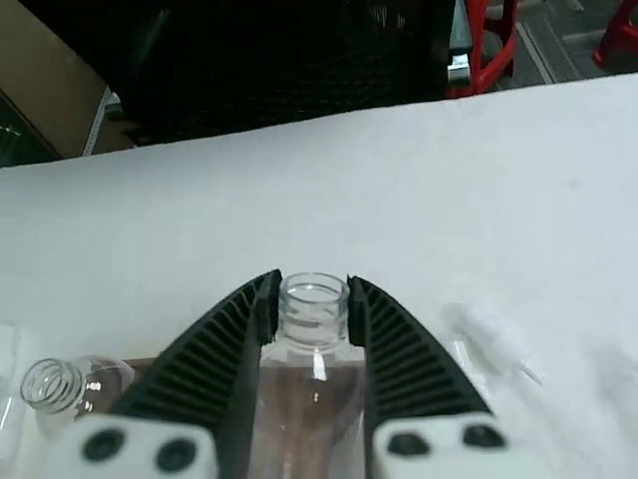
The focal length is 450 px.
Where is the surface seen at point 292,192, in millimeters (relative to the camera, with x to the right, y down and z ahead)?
(-16, -32, 348)

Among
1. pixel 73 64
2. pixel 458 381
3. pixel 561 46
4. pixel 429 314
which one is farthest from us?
pixel 561 46

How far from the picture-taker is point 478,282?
29.6cm

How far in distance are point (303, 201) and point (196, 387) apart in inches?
10.03

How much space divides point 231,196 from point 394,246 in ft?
0.434

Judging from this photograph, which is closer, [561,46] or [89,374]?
[89,374]

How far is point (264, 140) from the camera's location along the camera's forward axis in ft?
1.254

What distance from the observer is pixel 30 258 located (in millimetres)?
348

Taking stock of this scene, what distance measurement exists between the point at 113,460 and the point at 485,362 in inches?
9.71

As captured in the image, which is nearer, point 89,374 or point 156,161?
point 89,374

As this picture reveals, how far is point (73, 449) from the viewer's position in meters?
0.074

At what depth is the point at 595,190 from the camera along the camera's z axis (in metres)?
0.317

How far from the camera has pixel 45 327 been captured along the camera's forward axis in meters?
0.311

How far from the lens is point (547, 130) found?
0.355 meters

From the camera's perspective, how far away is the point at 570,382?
0.837 feet

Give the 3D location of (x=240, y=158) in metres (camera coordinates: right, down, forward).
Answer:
(-0.060, -0.063, 0.375)

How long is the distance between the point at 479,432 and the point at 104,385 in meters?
0.163
